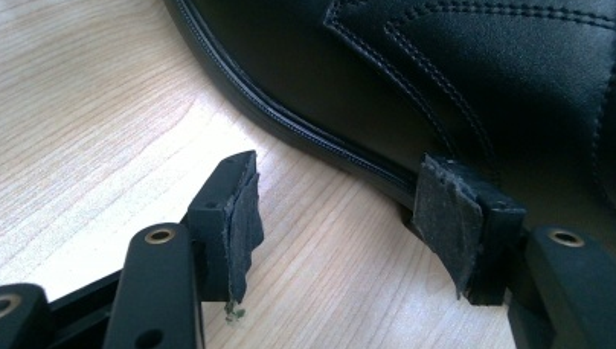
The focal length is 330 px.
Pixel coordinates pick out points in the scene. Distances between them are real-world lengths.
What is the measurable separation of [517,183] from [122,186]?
0.131 meters

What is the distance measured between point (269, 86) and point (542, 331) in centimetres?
11.4

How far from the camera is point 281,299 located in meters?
0.127

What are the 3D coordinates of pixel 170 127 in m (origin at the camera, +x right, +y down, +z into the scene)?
(-0.057, -0.020, 0.136)

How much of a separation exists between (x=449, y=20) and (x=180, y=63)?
110 millimetres

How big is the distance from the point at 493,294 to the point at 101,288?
0.085 metres

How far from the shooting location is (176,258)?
63mm

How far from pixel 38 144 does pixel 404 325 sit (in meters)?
0.158

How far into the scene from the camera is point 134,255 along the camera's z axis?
6.3 cm

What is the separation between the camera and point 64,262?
0.367 ft

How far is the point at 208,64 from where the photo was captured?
0.456 ft

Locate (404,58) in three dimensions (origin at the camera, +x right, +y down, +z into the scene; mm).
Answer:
(29, -35, 100)

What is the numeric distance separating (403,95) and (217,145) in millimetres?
77

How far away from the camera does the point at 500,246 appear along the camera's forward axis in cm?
7.2

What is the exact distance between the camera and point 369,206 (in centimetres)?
14.8

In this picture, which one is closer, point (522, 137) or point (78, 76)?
point (522, 137)

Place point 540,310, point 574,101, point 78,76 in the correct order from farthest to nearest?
point 78,76 > point 574,101 > point 540,310

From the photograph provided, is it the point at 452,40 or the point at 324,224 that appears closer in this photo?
the point at 452,40

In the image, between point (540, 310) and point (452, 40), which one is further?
point (452, 40)

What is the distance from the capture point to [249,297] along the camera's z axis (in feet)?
0.406

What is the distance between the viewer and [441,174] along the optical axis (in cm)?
8.8

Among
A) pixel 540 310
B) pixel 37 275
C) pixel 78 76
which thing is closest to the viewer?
pixel 540 310

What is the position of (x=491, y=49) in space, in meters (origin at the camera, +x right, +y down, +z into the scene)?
(0.049, -0.034, 0.089)
